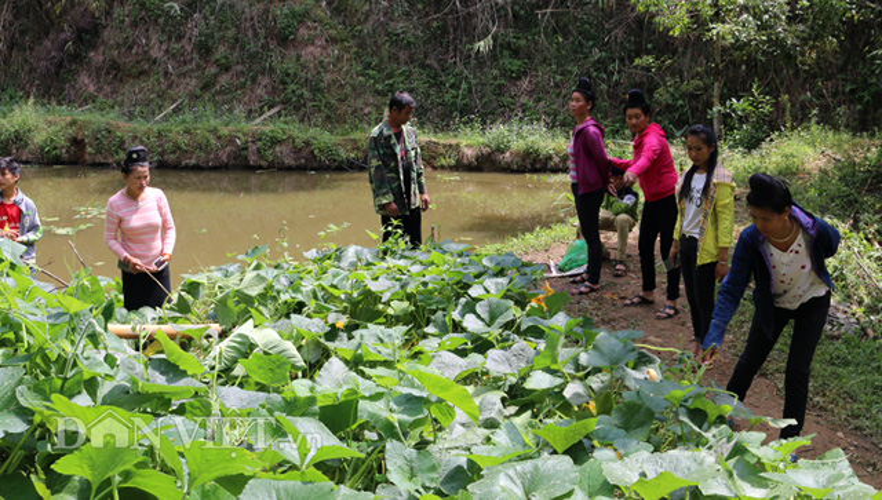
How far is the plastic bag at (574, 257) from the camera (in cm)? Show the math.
Edges: (584, 239), (564, 272)
Real size ≈ 34.2 cm
Size in pixels = √((584 - 564)² + (272 - 239)²) = 39 px
Focal length ≈ 670 px
Distance from the camera = focal length × real size / size in pixels = 670 × 34.2 / 39 = 587.5 cm
